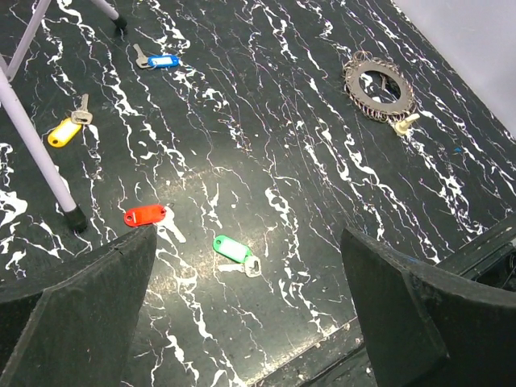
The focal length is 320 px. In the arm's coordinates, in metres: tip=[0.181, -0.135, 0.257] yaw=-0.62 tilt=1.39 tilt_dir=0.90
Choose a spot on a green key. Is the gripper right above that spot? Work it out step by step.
Green key: at (224, 245)
Spot straight below the gripper: (192, 312)
Error right in the picture ≈ 0.031 m
Error up in the picture ≈ 0.080 m
Picture right, in the arm's axes = (cos(yaw), sin(yaw)) = (cos(-0.62), sin(-0.62)) = (0.814, -0.581)
Picture up, in the arm's axes = (-sin(yaw), cos(yaw)) = (0.581, 0.814)
Move = error right · picture right + error up · picture up = 0.031 · (0.814, -0.581) + 0.080 · (0.581, 0.814) = (0.072, 0.047) m
Goal = tip + move = (0.181, -0.135) + (0.072, 0.047) = (0.253, -0.088) m
Distance to move = √(0.072² + 0.047²) = 0.086 m
Lined up (within 0.02 m)? 0.086 ≥ 0.02, so no
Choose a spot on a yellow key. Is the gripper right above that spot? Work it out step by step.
Yellow key: at (67, 129)
Spot straight below the gripper: (192, 312)
Error right in the picture ≈ -0.183 m
Error up in the picture ≈ 0.216 m
Picture right, in the arm's axes = (cos(yaw), sin(yaw)) = (cos(-0.62), sin(-0.62)) = (0.814, -0.581)
Picture up, in the arm's axes = (-sin(yaw), cos(yaw)) = (0.581, 0.814)
Move = error right · picture right + error up · picture up = -0.183 · (0.814, -0.581) + 0.216 · (0.581, 0.814) = (-0.023, 0.282) m
Goal = tip + move = (0.181, -0.135) + (-0.023, 0.282) = (0.158, 0.147) m
Distance to move = √((-0.023)² + 0.282²) = 0.283 m
Lined up (within 0.02 m)? 0.283 ≥ 0.02, so no
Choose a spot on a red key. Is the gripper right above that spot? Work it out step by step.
Red key: at (137, 217)
Spot straight below the gripper: (192, 312)
Error right in the picture ≈ -0.076 m
Error up in the picture ≈ 0.104 m
Picture right, in the arm's axes = (cos(yaw), sin(yaw)) = (cos(-0.62), sin(-0.62)) = (0.814, -0.581)
Picture up, in the arm's axes = (-sin(yaw), cos(yaw)) = (0.581, 0.814)
Move = error right · picture right + error up · picture up = -0.076 · (0.814, -0.581) + 0.104 · (0.581, 0.814) = (-0.001, 0.129) m
Goal = tip + move = (0.181, -0.135) + (-0.001, 0.129) = (0.180, -0.006) m
Distance to move = √((-0.001)² + 0.129²) = 0.129 m
Lined up (within 0.02 m)? 0.129 ≥ 0.02, so no
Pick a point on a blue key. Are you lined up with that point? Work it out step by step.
Blue key: at (162, 60)
Spot straight below the gripper: (192, 312)
Error right in the picture ≈ -0.085 m
Error up in the picture ≈ 0.372 m
Picture right, in the arm's axes = (cos(yaw), sin(yaw)) = (cos(-0.62), sin(-0.62)) = (0.814, -0.581)
Picture up, in the arm's axes = (-sin(yaw), cos(yaw)) = (0.581, 0.814)
Move = error right · picture right + error up · picture up = -0.085 · (0.814, -0.581) + 0.372 · (0.581, 0.814) = (0.147, 0.352) m
Goal = tip + move = (0.181, -0.135) + (0.147, 0.352) = (0.328, 0.217) m
Distance to move = √(0.147² + 0.352²) = 0.381 m
Lined up (within 0.02 m)? 0.381 ≥ 0.02, so no
